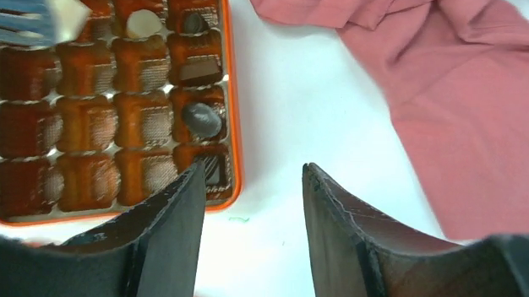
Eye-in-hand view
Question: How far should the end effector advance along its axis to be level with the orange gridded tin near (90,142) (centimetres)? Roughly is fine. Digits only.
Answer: 9

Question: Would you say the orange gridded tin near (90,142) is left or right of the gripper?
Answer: left

